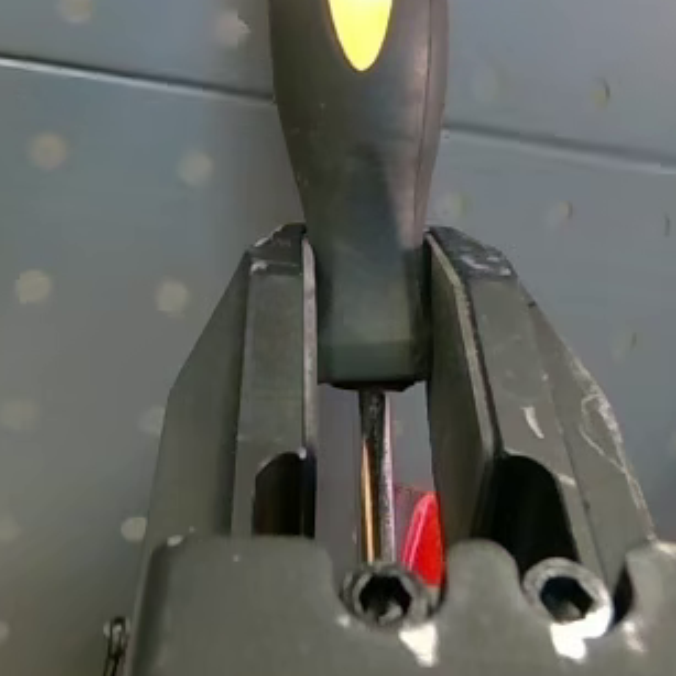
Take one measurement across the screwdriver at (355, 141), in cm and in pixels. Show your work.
True size ≈ 2.0 cm
Opposite edges: (287, 145), (439, 138)
Size in the image = √((439 - 287)² + (145 - 138)²) = 152 px
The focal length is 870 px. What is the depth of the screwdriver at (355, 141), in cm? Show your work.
Depth = focal length × true size / size in the image = 870 × 2.0 / 152 = 11.4 cm
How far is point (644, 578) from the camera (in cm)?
6.1
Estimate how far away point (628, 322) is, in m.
0.19
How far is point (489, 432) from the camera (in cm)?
8.2
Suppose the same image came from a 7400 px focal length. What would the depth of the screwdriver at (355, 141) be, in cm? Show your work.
Depth = focal length × true size / size in the image = 7400 × 2.0 / 152 = 97.4 cm
